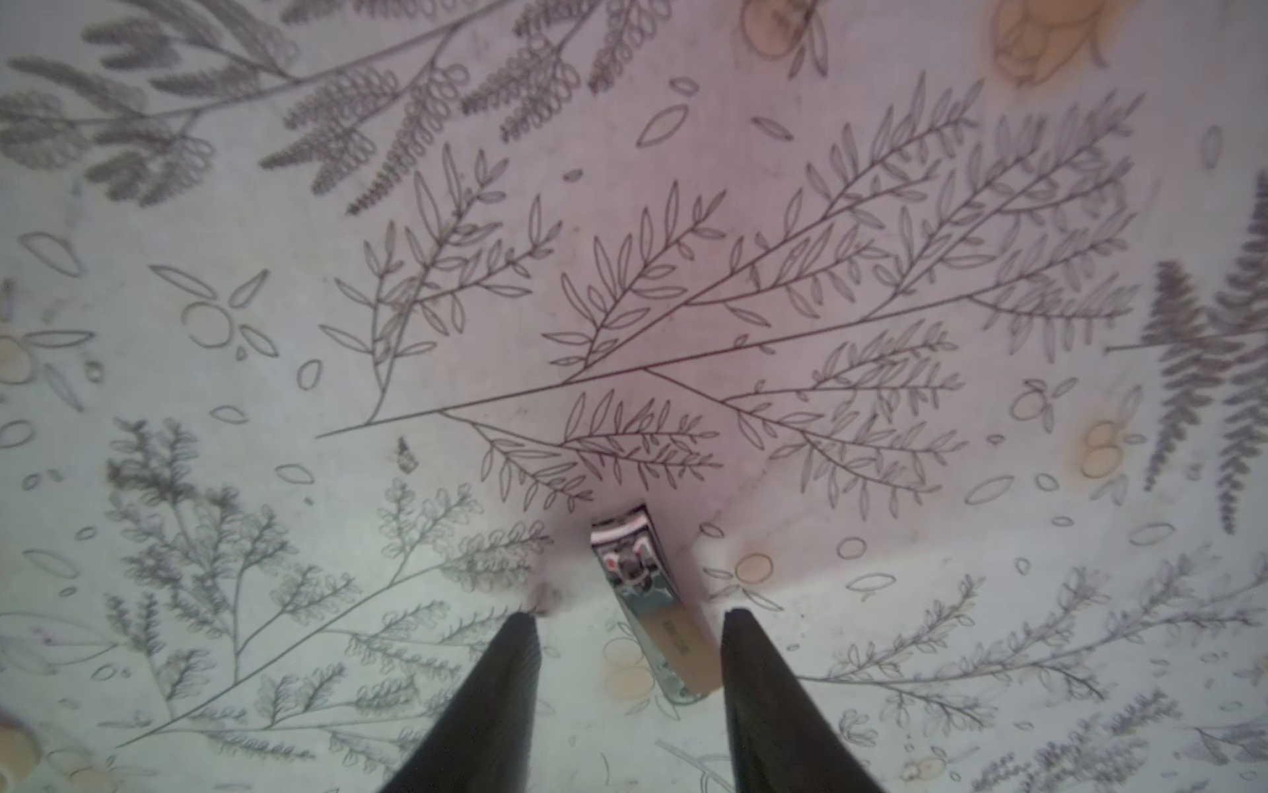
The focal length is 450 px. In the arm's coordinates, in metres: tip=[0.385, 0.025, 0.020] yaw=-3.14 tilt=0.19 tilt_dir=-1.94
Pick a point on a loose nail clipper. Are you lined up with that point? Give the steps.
Loose nail clipper: pixel (652, 612)
Going straight down, the gripper lands at: (627, 625)
Offset right in the picture ≈ 0.005 m
Offset up in the picture ≈ 0.004 m
Picture right, in the arm's axes = (cos(yaw), sin(yaw)) = (cos(-3.14), sin(-3.14)) = (-1.000, -0.002)
Picture up, in the arm's axes = (-sin(yaw), cos(yaw)) = (0.002, -1.000)
Move = offset right × picture right + offset up × picture up = 0.005 × (-1.000, -0.002) + 0.004 × (0.002, -1.000) = (-0.005, -0.004) m
Target = tip + move = (0.385, 0.025) + (-0.005, -0.004) = (0.380, 0.021) m
Length of the move = √((-0.005)² + (-0.004)²) = 0.006 m
Lined up (within 0.02 m)? 0.006 < 0.02, so yes
